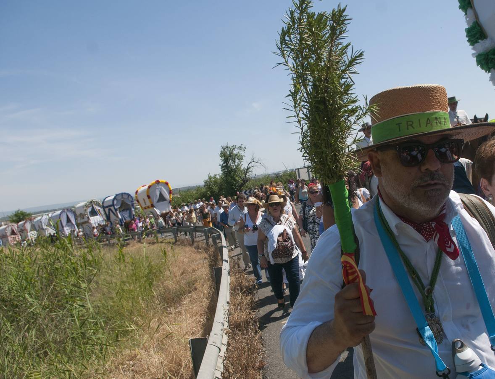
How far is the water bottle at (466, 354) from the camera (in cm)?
140.5
